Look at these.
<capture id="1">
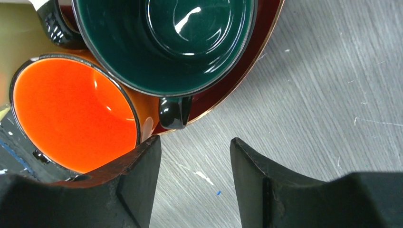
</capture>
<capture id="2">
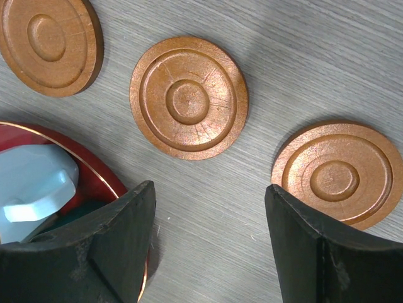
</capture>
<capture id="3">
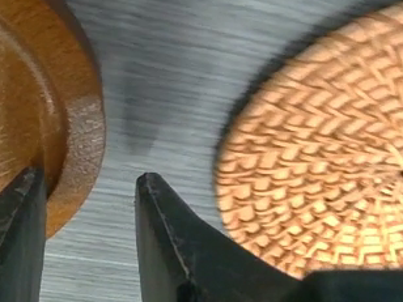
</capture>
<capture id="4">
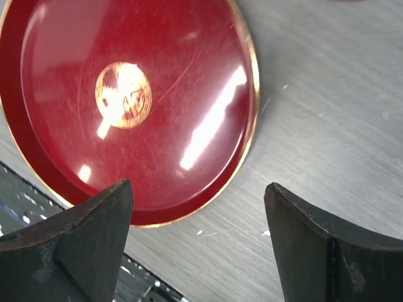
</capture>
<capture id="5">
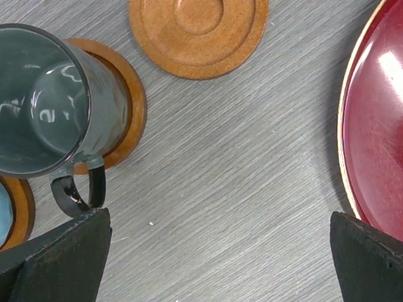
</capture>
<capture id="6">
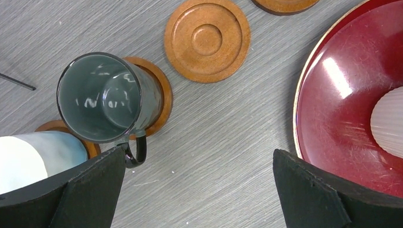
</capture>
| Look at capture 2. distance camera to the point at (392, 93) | 202 millimeters |
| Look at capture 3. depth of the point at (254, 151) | 158 millimeters |
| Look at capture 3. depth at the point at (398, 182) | 175 millimeters |
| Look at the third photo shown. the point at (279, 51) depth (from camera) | 143 millimeters |
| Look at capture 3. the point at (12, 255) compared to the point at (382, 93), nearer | the point at (12, 255) |
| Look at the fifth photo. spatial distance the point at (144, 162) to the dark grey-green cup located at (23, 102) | 103 millimeters |
